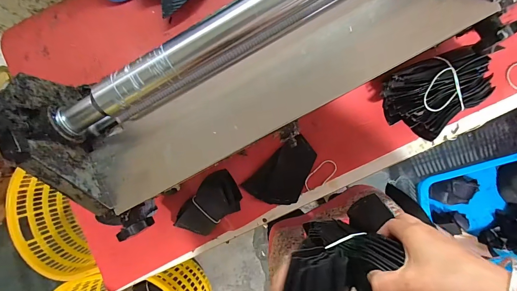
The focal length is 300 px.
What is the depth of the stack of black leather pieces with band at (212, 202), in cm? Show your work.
Edges: (175, 226), (234, 179)
Physical size ≈ 12.9 cm
Size in pixels = √((234 - 175)² + (226 - 179)²) = 75 px
Depth = focal length · physical size / size in pixels = 300 · 12.9 / 75 = 51.6 cm
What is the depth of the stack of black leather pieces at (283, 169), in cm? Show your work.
Edges: (257, 199), (312, 147)
Physical size ≈ 13.1 cm
Size in pixels = √((312 - 257)² + (199 - 147)²) = 76 px
Depth = focal length · physical size / size in pixels = 300 · 13.1 / 76 = 51.7 cm
